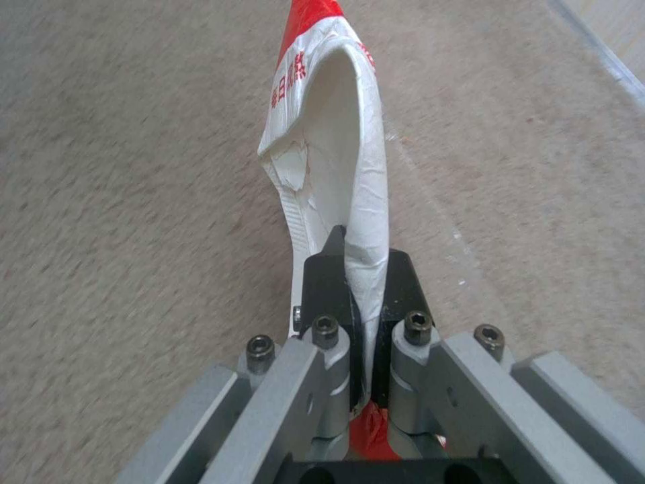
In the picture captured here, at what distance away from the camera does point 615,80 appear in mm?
401

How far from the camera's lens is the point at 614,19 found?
438 mm

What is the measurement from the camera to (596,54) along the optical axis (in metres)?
0.411

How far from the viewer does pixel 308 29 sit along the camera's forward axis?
0.139m

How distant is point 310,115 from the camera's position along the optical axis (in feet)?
0.470

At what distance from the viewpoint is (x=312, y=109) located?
0.141 metres

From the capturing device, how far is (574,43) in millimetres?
405

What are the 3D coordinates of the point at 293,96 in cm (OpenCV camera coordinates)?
(-1.3, -4.9, 14.5)

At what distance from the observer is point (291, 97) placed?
0.146 metres

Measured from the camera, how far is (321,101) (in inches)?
5.32
